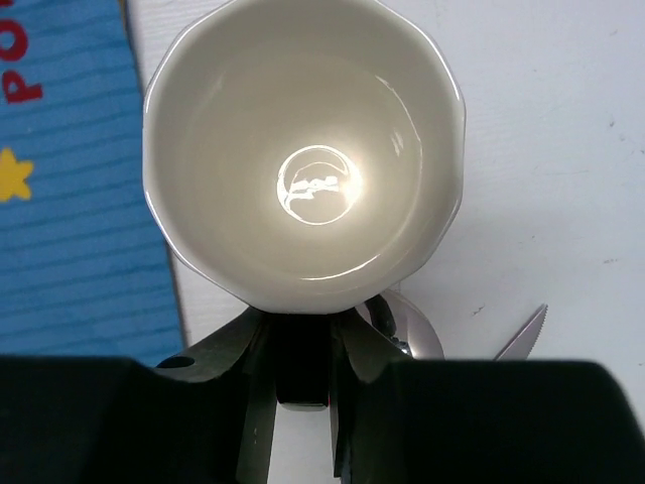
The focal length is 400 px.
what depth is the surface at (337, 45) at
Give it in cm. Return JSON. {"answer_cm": 10.4}
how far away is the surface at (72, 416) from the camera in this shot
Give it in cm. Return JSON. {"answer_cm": 3.1}
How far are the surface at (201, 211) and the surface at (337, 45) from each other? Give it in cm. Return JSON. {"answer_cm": 5.6}
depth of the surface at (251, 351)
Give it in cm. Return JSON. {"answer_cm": 8.6}
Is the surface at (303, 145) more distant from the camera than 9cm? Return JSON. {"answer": true}
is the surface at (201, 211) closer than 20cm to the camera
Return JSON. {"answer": true}
